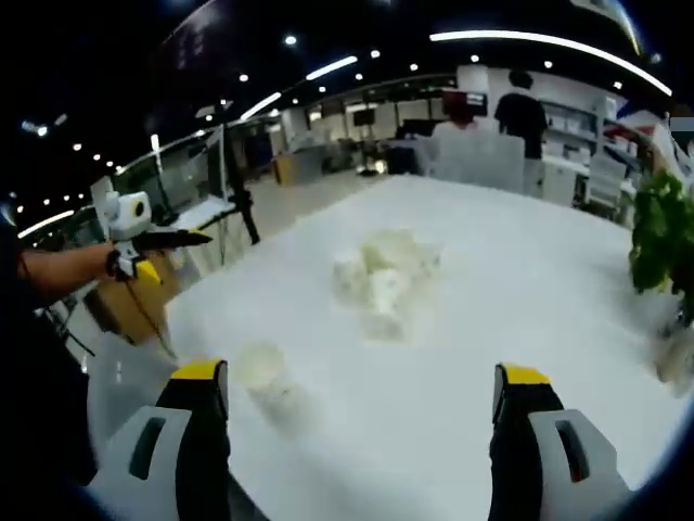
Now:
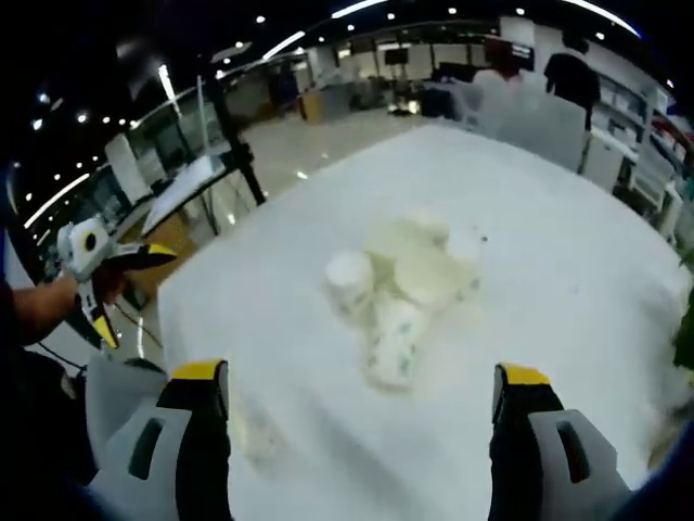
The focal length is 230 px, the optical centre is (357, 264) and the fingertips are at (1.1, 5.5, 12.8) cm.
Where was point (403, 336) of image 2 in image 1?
[391, 289]
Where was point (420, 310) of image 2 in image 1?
[400, 272]
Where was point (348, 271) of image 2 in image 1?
[348, 257]
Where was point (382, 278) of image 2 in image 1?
[372, 265]
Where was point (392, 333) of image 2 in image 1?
[382, 288]
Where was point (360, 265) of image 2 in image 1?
[356, 253]
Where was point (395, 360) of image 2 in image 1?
[387, 300]
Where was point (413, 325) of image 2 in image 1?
[397, 281]
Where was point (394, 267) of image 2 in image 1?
[379, 250]
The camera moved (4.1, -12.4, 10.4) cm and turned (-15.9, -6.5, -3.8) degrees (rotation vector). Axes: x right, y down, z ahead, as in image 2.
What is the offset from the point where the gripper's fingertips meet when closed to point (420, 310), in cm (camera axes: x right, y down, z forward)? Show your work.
Match in image 1: (400, 272)
Lens distortion: small
Without the rotation = (400, 272) rotated by (15.9, 6.5, 3.8) degrees = (431, 210)
Disparity in y = 210 − 310 = -100 px
Pixels from centre = 210 − 264 = -54 px
Depth = (focal length × move down − pixels from centre × move ahead) / disparity = (230 × (-12.4) − (-54) × 10.4) / (-100) = (-2852 − (-561.6)) / (-100) = -2290.4 / (-100) = 22.9 cm
Right of the camera ≈ 6.5 cm
Down from the camera ≈ 4.8 cm
Offset = (right, down, depth) − fingertips = (6.5, 4.8, 22.9) − (1.1, 5.5, 12.8) = (5.4, -0.7, 10.1) cm
Between the fingers? no
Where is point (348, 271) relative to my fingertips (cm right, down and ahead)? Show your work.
Match in image 1: (348, 257)
Lens distortion: small
Without the rotation = (348, 257) rotated by (15.9, 6.5, 3.8) degrees = (377, 191)
Disparity in y = 191 − 271 = -80 px
Pixels from centre = 191 − 264 = -73 px
Depth = (focal length × move down − pixels from centre × move ahead) / disparity = (230 × (-12.4) − (-73) × 10.4) / (-80) = (-2852 − (-759.2)) / (-80) = -2092.8 / (-80) = 26.2 cm
Right of the camera = (x − centre x) × depth / focal length = (348 − 357) × 26.2 / 230 = -1.0 cm
Down from the camera = (y − centre y) × depth / focal length = (271 − 264) × 26.2 / 230 = 0.8 cm
Offset = (right, down, depth) − fingertips = (-1.0, 0.8, 26.2) − (1.1, 5.5, 12.8) = (-2.1, -4.7, 13.4) cm
Between the fingers? no
